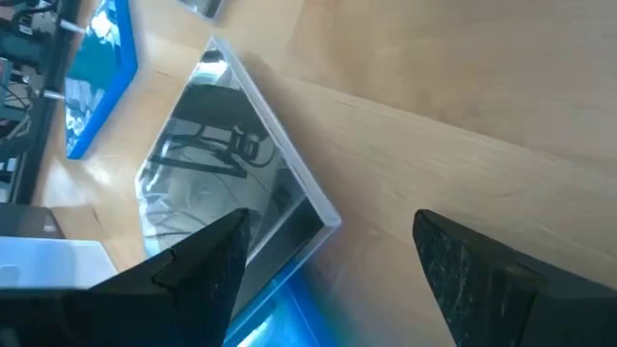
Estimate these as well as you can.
### Find which of the point at column 346, row 54 and the point at column 540, row 231 lies farther from the camera.
Ranking the point at column 346, row 54 and the point at column 540, row 231 by depth, the farther comes out as the point at column 346, row 54.

### Quick one: the point at column 59, row 264 or the point at column 432, row 18, which is farther out from the camera?
In terms of distance to the camera, between the point at column 432, row 18 and the point at column 59, row 264 the larger belongs to the point at column 59, row 264.

### Quick one: depth of the point at column 136, row 208? Answer in mm.
Looking through the camera, the point at column 136, row 208 is about 268 mm away.

### Say the depth of the point at column 263, row 294. Answer in mm.
Along the camera's viewing axis, the point at column 263, row 294 is 144 mm out.

### Estimate how far the point at column 136, row 208 lies from the point at column 540, row 231 in the physical scene. Answer in mm.
The point at column 540, row 231 and the point at column 136, row 208 are 278 mm apart.

### If you stretched a string from the point at column 346, row 54 straight to the point at column 59, row 264, how long would it be? Answer in mm.
The straight-line distance between the point at column 346, row 54 and the point at column 59, row 264 is 298 mm.

### What's the distance to the point at column 541, row 126 from the camera position? Answer in mm.
The distance between the lens and the point at column 541, row 126 is 96 mm.

